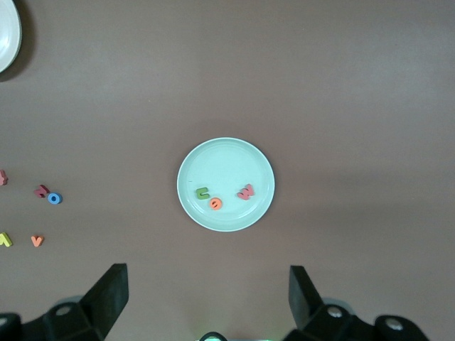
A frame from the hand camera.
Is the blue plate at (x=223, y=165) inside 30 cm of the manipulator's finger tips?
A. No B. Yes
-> A
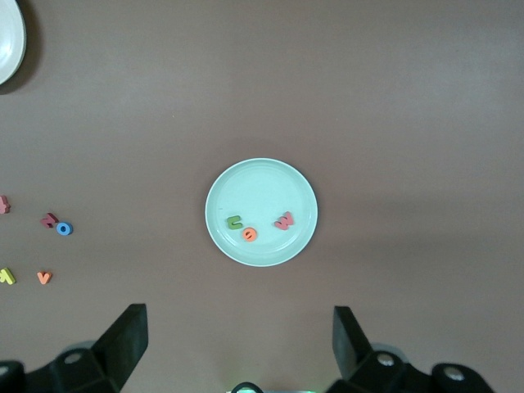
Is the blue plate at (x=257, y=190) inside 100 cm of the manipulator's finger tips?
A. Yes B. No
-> A
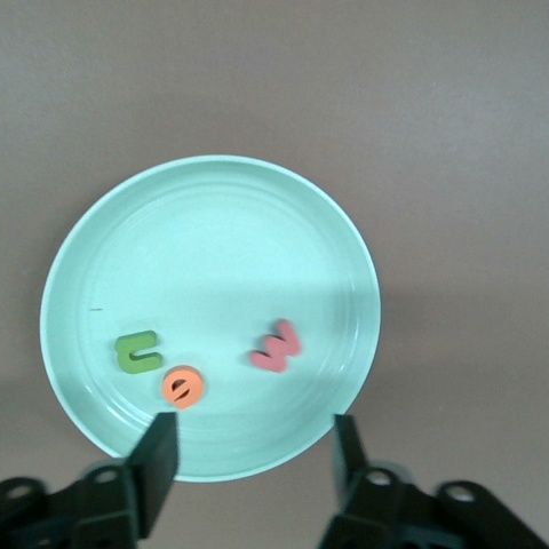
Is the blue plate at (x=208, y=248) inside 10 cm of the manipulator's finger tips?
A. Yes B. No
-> B
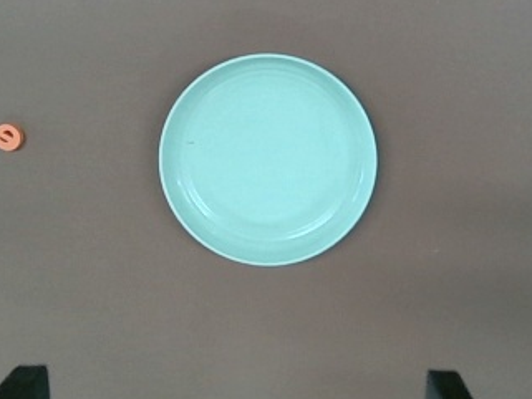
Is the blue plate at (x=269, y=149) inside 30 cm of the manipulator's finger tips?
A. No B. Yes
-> A
